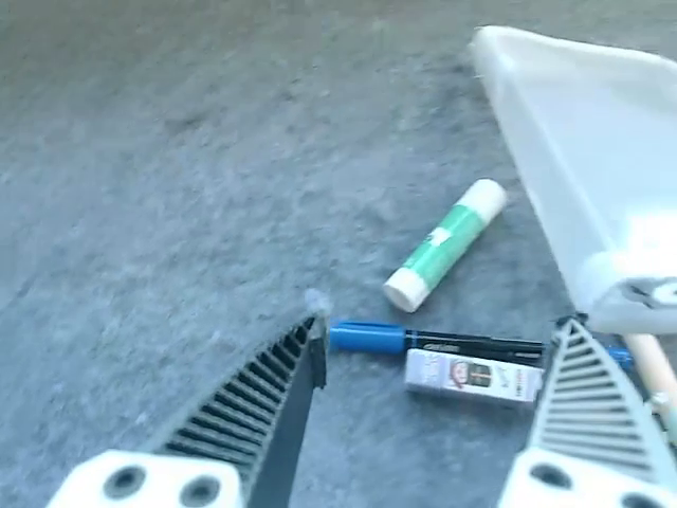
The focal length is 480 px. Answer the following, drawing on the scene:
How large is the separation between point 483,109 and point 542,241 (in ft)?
0.33

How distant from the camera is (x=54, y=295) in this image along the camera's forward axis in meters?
0.27

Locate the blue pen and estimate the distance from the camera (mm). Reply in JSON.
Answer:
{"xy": [444, 341], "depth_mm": 224}

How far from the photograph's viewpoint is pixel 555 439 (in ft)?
0.26

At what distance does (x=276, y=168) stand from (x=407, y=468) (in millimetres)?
182

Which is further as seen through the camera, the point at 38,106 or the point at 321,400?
the point at 38,106

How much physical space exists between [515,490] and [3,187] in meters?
0.35

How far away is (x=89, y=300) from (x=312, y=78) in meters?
0.20

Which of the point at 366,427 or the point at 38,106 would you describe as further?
the point at 38,106

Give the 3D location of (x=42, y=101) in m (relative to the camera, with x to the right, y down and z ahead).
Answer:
(-0.214, -0.110, 0.345)

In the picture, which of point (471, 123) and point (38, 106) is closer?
point (471, 123)

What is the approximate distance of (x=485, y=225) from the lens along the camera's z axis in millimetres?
251

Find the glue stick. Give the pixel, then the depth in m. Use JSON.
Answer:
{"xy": [444, 243], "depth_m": 0.238}

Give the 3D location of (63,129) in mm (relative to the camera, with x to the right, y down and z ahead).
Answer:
(-188, -85, 328)

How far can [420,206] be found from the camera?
0.892 ft

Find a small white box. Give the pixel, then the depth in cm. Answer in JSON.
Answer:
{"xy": [473, 377], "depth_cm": 20.8}

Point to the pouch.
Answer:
(592, 159)

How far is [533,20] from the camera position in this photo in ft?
1.12

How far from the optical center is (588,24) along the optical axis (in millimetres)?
334

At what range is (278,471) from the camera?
0.09 meters

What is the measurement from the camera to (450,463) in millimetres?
206
